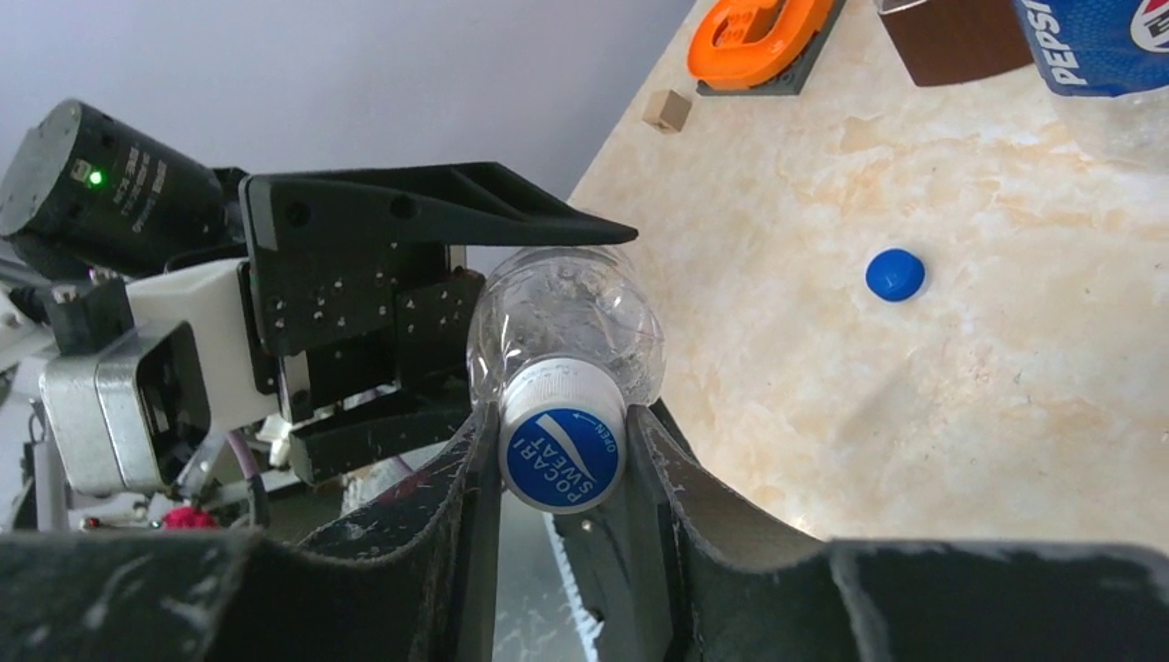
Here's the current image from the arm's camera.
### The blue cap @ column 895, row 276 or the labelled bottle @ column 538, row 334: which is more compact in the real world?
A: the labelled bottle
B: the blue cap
B

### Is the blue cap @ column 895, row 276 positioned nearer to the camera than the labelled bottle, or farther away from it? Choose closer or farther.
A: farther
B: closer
A

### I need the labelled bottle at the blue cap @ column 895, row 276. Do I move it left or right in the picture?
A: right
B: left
A

